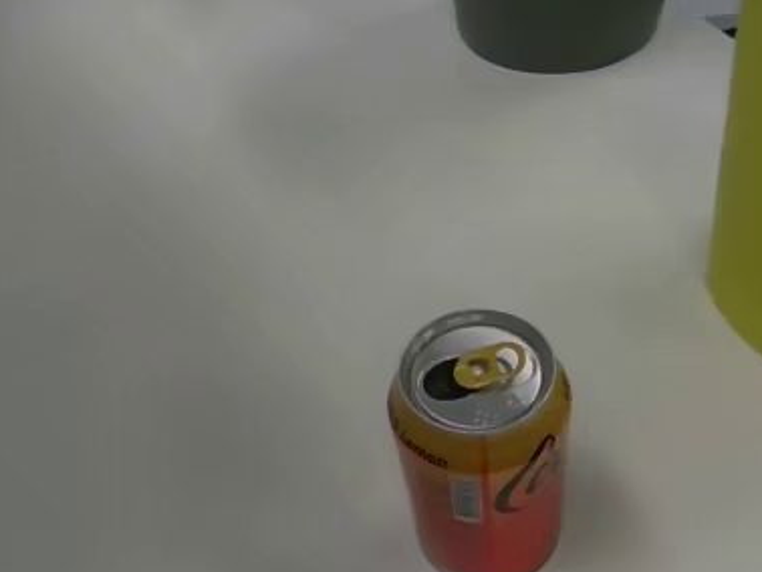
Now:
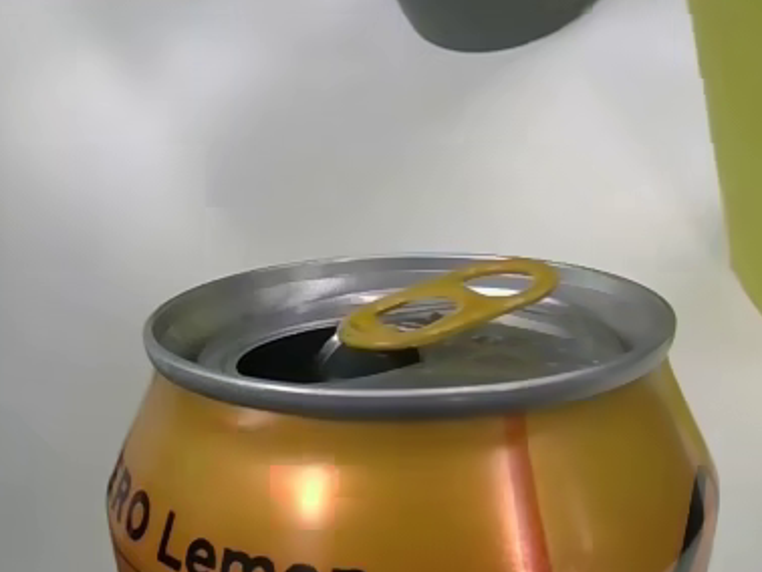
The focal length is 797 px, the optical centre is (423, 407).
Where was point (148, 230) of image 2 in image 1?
[169, 133]
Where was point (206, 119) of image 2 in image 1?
[250, 61]
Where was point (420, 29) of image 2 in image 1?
[470, 42]
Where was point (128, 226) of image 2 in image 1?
[150, 126]
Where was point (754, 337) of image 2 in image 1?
[717, 335]
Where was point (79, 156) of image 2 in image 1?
[116, 59]
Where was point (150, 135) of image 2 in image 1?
[191, 60]
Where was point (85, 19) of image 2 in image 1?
out of view
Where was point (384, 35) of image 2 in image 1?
[434, 38]
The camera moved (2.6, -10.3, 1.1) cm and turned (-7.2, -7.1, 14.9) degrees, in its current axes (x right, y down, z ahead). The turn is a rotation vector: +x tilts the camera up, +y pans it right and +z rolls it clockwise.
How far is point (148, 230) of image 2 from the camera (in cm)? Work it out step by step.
Match in image 1: (169, 133)
Lens distortion: small
Corrected for the turn = (169, 133) rotated by (7.2, 7.1, -14.9) degrees = (190, 93)
Parallax in y = 93 − 230 = -137 px
Pixels from centre = 93 − 407 = -314 px
Depth = (focal length × move down − pixels from centre × move ahead) ÷ parallax = (797 × (-10.3) − (-314) × 1.1) ÷ (-137) = (-8209.1 − (-345.4)) ÷ (-137) = -7863.7 ÷ (-137) = 57.4 cm
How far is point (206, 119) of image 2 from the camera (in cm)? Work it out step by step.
Match in image 1: (250, 61)
Lens distortion: small
Corrected for the turn = (250, 61) rotated by (7.2, 7.1, -14.9) degrees = (244, -6)
Parallax in y = -6 − 119 = -125 px
Pixels from centre = -6 − 407 = -413 px
Depth = (focal length × move down − pixels from centre × move ahead) ÷ parallax = (797 × (-10.3) − (-413) × 1.1) ÷ (-125) = (-8209.1 − (-454.3)) ÷ (-125) = -7754.8 ÷ (-125) = 62.0 cm
